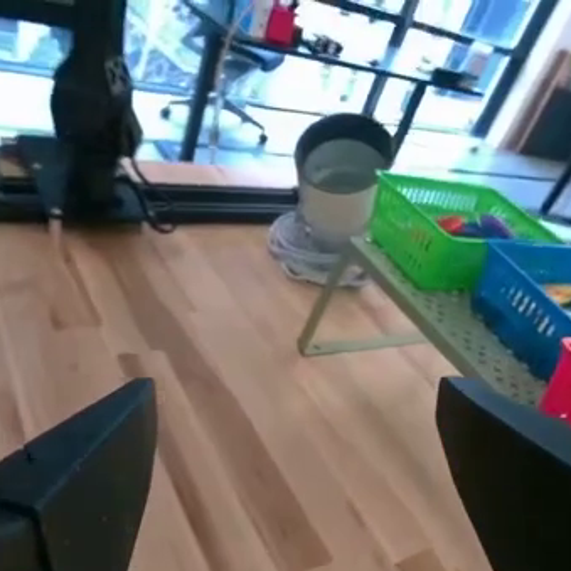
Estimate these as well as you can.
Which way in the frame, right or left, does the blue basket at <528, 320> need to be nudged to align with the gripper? Left
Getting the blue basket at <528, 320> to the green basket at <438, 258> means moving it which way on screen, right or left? Left
